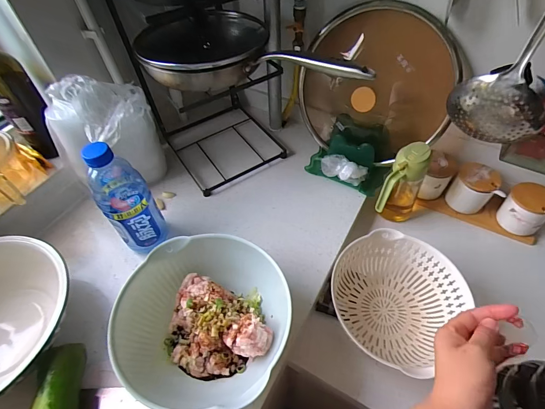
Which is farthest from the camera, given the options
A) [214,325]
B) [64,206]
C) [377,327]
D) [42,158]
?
[64,206]

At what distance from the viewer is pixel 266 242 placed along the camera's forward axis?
641mm

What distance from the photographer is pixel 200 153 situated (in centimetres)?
80.6

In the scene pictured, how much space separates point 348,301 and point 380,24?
1.980 ft

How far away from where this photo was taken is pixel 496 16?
1.763 ft

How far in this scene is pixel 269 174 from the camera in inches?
30.06

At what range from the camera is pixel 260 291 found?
562 mm

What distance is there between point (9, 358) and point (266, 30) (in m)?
0.840

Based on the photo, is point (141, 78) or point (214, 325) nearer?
point (214, 325)

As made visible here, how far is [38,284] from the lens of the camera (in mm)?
644

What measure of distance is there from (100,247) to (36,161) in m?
0.238

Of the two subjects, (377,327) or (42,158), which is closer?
(377,327)

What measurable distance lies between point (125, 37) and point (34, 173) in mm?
345

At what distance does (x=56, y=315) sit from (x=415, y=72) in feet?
2.812

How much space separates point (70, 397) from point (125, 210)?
27.3 centimetres

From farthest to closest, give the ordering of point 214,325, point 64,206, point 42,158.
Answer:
point 64,206
point 42,158
point 214,325

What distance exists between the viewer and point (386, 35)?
0.731m

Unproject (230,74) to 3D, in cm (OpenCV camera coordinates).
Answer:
(-7.7, -24.1, 59.9)

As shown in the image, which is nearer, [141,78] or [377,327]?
[377,327]

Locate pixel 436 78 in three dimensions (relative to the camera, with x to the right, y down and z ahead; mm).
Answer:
(383, -294, 753)

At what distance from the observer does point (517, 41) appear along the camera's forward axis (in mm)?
540

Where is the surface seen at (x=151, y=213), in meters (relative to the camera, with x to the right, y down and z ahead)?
(-0.220, 0.016, 0.585)

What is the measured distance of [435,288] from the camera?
0.590 meters
